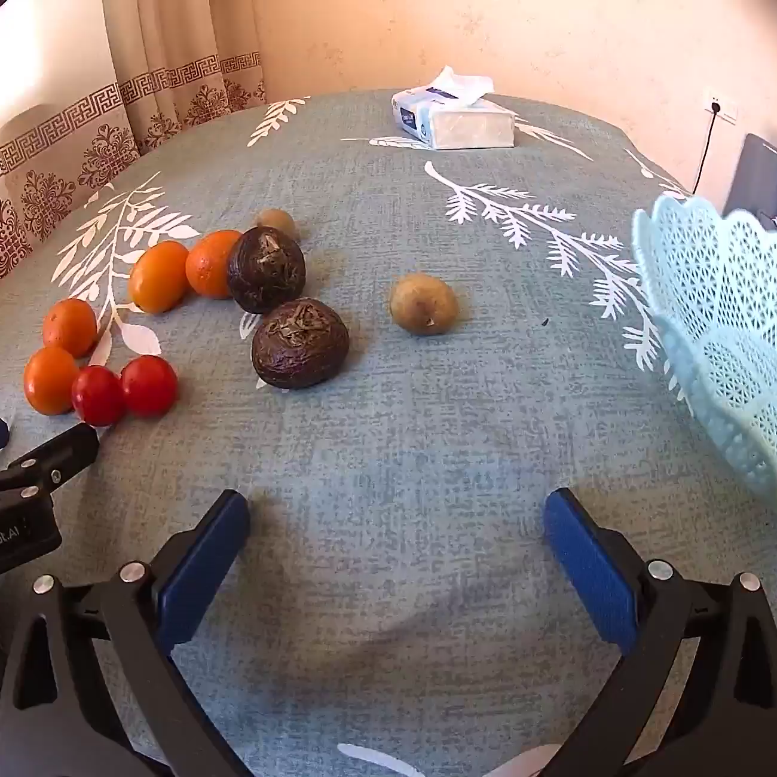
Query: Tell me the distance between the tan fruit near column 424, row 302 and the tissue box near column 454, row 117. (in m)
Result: I get 0.255 metres.
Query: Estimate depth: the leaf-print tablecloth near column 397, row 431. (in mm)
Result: Its depth is about 126 millimetres.
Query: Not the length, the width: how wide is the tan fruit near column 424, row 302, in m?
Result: Just about 0.028 metres.
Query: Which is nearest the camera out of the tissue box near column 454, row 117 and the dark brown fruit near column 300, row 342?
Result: The dark brown fruit, by the look of it.
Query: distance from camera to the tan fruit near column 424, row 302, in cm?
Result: Close to 14.1 centimetres.
